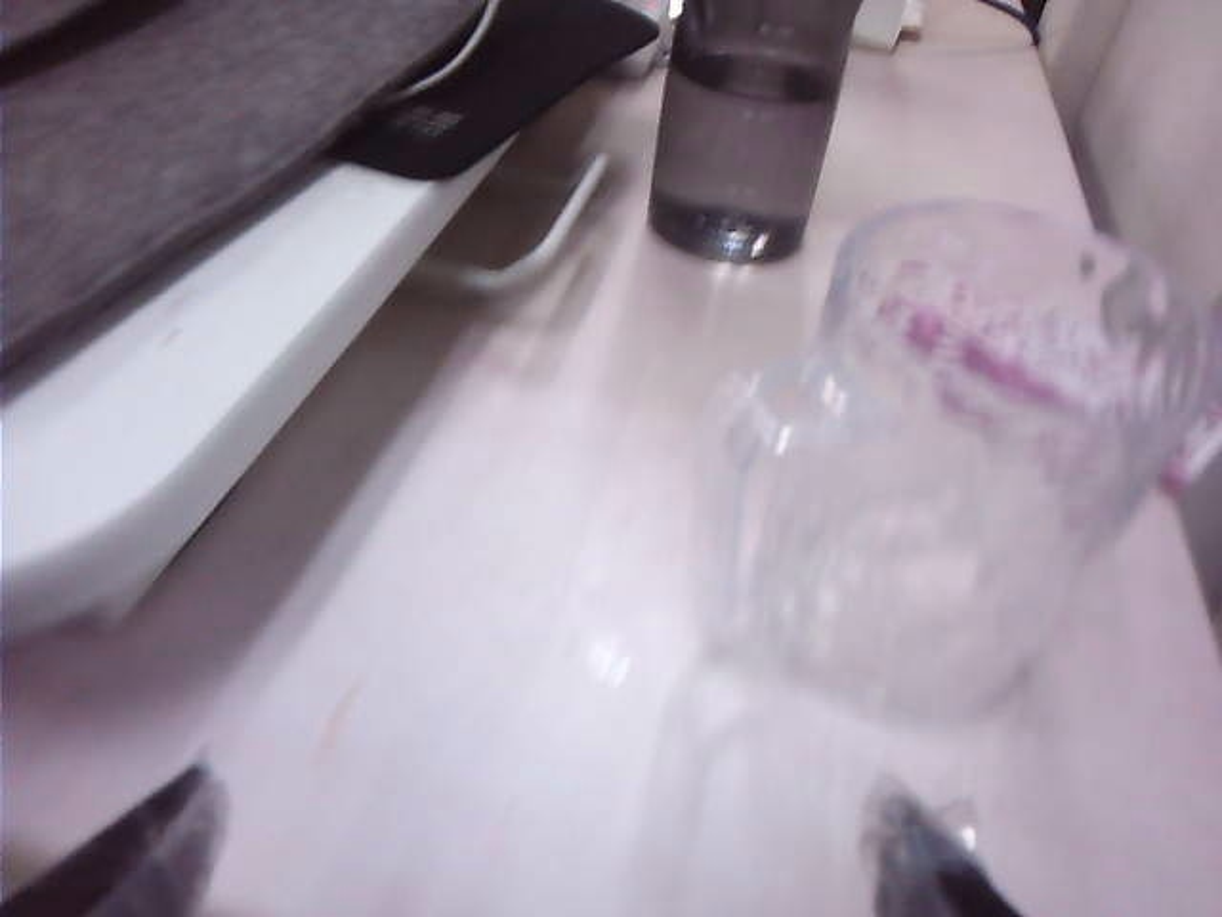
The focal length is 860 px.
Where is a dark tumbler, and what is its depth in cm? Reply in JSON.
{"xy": [743, 125], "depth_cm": 35.0}
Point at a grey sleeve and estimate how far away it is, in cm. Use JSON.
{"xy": [134, 163], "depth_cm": 24.2}
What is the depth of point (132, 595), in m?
0.220
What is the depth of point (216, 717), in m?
0.205
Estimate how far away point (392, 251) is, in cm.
25.6
